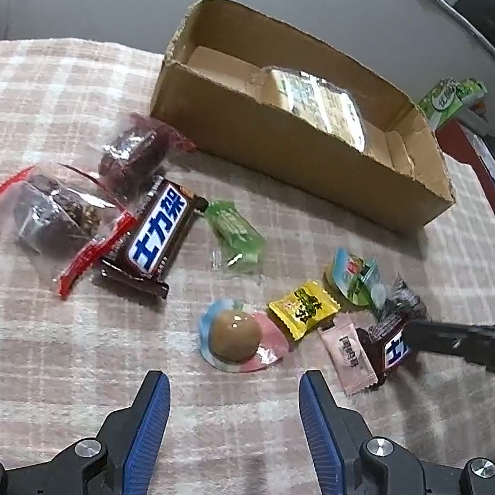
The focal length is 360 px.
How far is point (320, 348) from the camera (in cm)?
21.6
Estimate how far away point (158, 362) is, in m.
0.173
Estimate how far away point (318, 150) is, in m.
0.227
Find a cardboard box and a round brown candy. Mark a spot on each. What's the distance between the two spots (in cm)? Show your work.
Cardboard box: pixel (212, 93), depth ≈ 19.5 cm
Round brown candy: pixel (235, 337), depth ≈ 18.2 cm
Difference in the image plane ≈ 14.4 cm
Depth difference = 19.5 − 18.2 = 1.3 cm
Straight-line distance = √(difference in the image plane² + depth difference²) = √(14.4² + 1.3²) = 14.5 cm
